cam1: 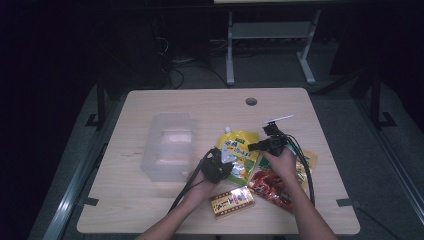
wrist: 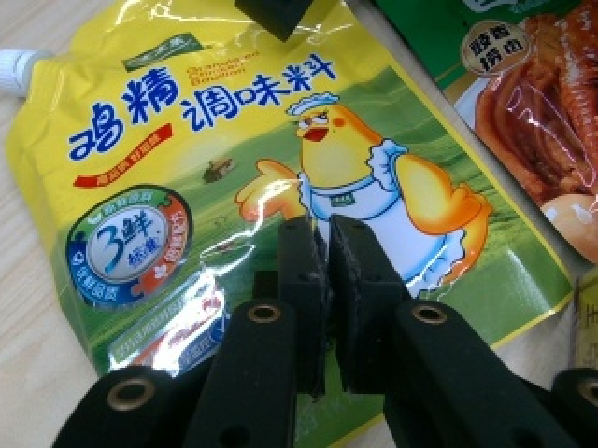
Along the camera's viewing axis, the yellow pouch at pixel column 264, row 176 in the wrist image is 13 centimeters out.
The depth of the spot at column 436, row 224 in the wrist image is 12 centimeters.
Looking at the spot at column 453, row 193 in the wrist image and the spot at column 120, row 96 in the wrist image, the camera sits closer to the spot at column 453, row 193 in the wrist image.
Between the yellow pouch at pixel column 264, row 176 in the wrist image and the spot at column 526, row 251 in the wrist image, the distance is 8 centimeters.
